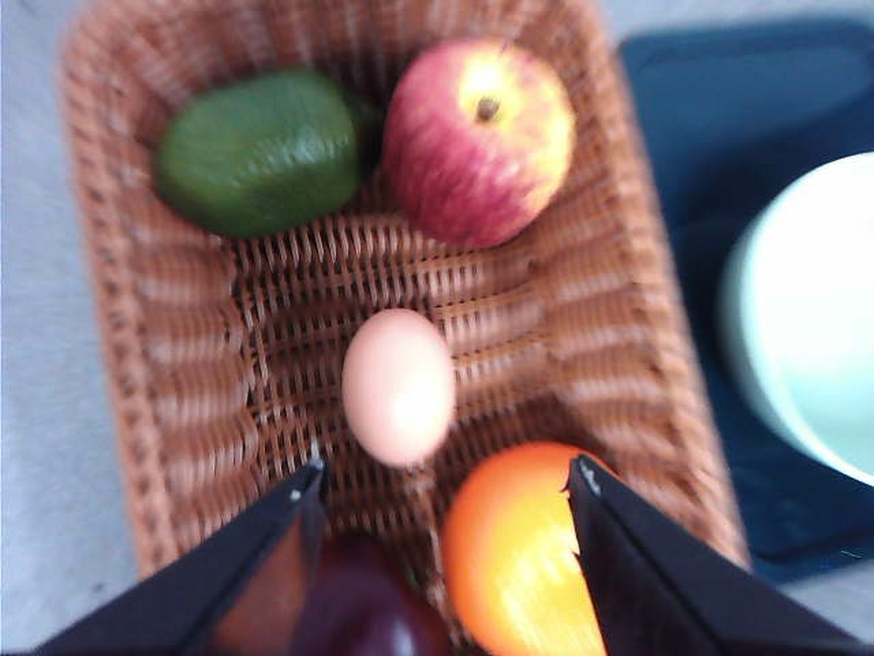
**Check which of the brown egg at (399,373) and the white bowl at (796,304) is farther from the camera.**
white bowl

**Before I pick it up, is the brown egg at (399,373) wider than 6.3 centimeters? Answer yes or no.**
no

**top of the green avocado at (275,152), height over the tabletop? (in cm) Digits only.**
6.6

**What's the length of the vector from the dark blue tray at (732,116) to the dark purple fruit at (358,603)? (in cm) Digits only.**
28.4

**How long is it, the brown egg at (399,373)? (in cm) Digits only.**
5.9

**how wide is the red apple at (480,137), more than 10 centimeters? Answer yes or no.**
no

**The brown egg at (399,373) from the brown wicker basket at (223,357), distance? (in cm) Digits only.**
7.3

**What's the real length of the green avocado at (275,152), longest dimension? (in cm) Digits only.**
8.4

